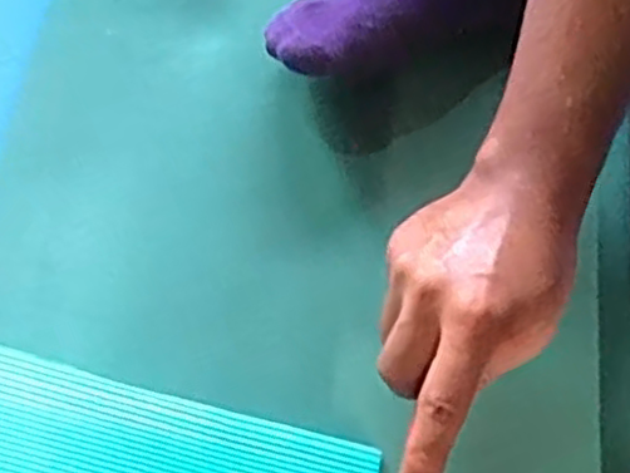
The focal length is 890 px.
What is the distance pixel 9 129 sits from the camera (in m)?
0.60

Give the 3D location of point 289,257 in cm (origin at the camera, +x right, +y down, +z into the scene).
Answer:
(-1.6, 1.3, 53.5)

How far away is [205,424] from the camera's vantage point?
47.8 centimetres

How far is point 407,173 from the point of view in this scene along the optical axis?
558 millimetres

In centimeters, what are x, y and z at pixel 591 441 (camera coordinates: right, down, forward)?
(16.2, 12.0, 52.1)

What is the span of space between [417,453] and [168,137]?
0.29 meters

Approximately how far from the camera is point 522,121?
1.468 ft

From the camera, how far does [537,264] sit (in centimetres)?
42.4

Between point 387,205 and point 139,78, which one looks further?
point 139,78

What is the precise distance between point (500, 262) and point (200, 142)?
249 millimetres

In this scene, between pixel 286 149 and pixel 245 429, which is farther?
pixel 286 149

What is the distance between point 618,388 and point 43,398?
336mm

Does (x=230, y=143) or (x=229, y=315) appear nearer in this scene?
(x=229, y=315)

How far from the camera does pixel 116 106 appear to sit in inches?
24.05

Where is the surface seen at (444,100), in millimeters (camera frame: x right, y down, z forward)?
(83, -86, 575)

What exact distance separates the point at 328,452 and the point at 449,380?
0.329 feet

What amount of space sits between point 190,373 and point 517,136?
216 millimetres

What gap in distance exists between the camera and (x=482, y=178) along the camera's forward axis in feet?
1.50

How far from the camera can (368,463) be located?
47.5cm

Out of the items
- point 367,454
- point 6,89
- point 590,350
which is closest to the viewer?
point 367,454

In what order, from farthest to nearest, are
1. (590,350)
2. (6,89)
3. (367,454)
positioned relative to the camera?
(6,89) → (590,350) → (367,454)

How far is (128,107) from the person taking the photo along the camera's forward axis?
609 millimetres
